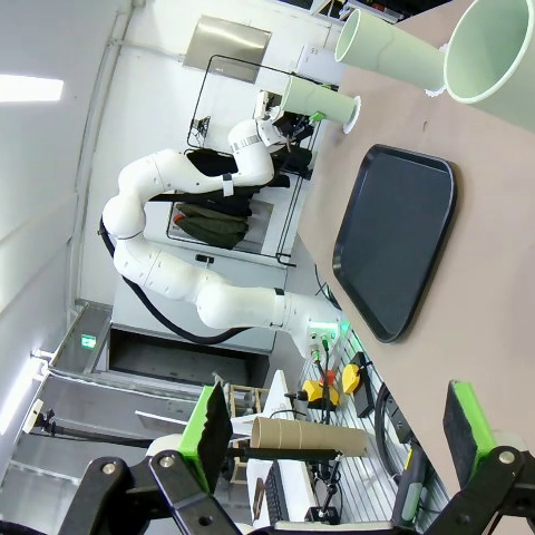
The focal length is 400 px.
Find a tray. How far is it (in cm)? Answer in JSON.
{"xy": [397, 240], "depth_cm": 59.8}
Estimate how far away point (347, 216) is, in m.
0.791
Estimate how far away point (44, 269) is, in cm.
305.0
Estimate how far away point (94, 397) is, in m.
3.216
